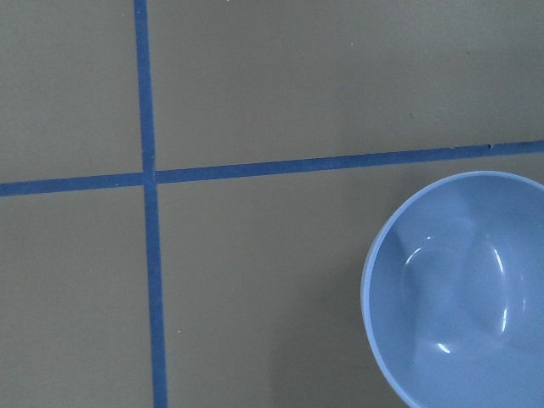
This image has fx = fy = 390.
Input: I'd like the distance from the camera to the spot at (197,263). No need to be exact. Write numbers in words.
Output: Twenty-nine centimetres.
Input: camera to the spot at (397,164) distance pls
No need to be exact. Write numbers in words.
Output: Thirty-one centimetres.
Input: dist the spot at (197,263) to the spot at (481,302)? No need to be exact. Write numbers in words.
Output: Twenty-one centimetres.
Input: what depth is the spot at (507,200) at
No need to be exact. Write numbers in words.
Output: Twenty-seven centimetres.
